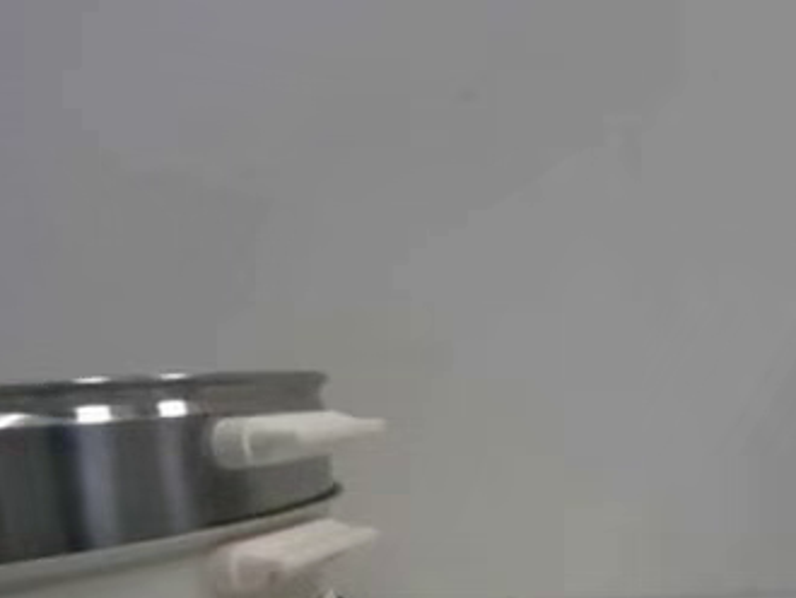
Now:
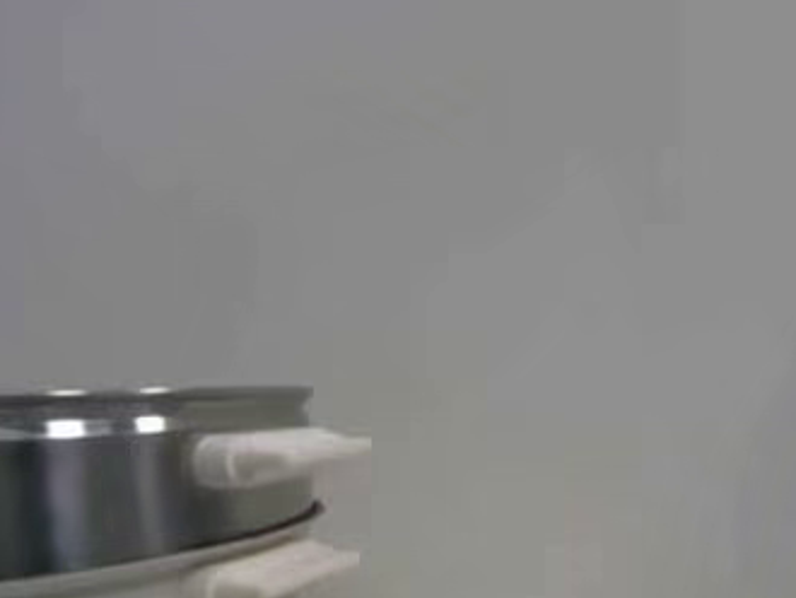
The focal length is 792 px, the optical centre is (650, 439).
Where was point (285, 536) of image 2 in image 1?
[306, 514]
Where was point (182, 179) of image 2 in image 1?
[197, 181]
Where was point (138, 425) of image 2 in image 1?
[161, 410]
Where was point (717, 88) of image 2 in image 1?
[713, 61]
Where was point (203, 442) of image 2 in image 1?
[220, 424]
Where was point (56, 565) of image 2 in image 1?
[88, 542]
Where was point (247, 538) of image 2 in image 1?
[268, 516]
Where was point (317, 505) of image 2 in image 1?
[336, 485]
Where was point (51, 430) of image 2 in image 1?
[80, 415]
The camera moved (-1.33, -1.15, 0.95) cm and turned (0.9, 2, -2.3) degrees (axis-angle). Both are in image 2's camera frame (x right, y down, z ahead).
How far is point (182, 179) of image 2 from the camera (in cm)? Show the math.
Match in image 1: (197, 181)
Lens distortion: small
Corrected for the turn = (197, 181) rotated by (-0.9, -2, 2.3) degrees = (173, 171)
Shift in x = 173 − 182 = -9 px, too small to triangulate
Depth ≈ 70.4 cm
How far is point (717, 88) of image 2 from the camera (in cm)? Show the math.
Match in image 1: (713, 61)
Lens distortion: small
Corrected for the turn = (713, 61) rotated by (-0.9, -2, 2.3) degrees = (700, 79)
Shift in x = 700 − 717 = -17 px
Pixels from centre = 700 − 650 = 50 px
Depth = (focal length × move right − pixels from centre × move ahead) ÷ shift = (792 × (-1.33) − 50 × 0.95) ÷ (-17) = (-1053.36 − 47.5) ÷ (-17) = -1100.86 ÷ (-17) = 64.8 cm
